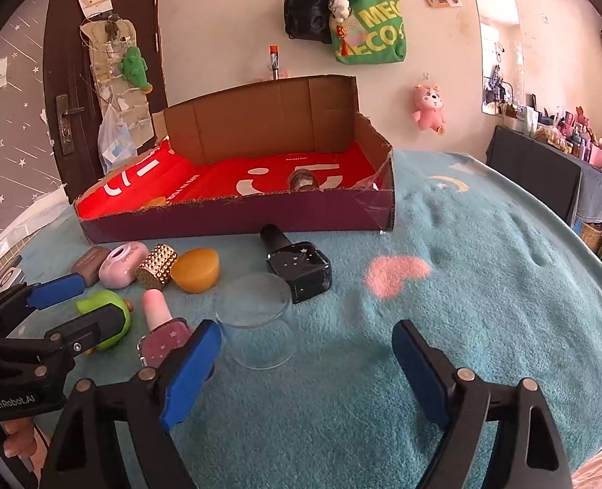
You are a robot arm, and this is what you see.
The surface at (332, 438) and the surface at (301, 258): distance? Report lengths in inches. 4.1 in
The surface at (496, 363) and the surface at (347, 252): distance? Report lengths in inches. 5.1 in
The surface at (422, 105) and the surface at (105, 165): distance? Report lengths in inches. 56.1 in
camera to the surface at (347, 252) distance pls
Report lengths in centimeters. 18.7 cm
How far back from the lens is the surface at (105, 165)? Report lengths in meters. 0.788 m
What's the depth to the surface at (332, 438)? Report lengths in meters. 0.080 m
